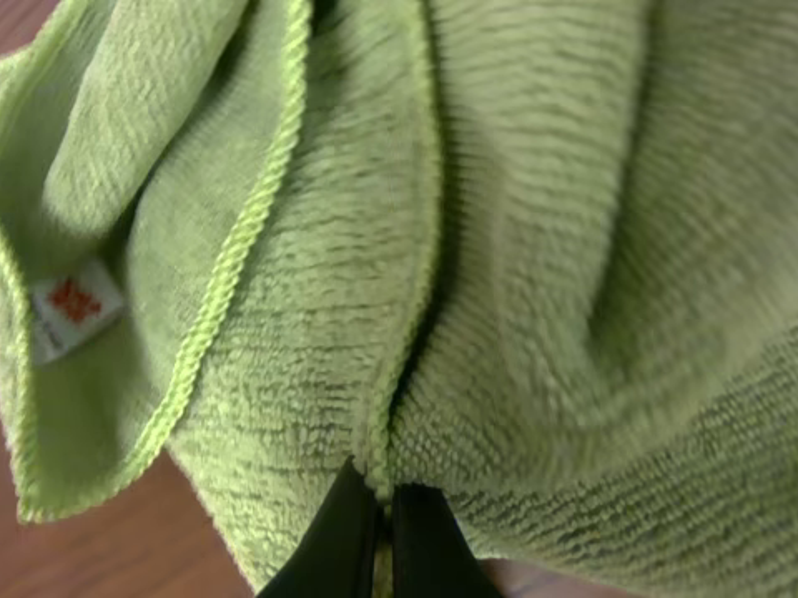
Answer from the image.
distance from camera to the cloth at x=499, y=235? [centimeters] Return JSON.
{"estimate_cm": 9}
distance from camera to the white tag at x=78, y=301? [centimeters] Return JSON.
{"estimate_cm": 12}
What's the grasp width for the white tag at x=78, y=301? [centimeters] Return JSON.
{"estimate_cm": 2}
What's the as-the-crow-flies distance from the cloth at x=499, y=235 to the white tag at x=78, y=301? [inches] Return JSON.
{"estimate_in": 4}
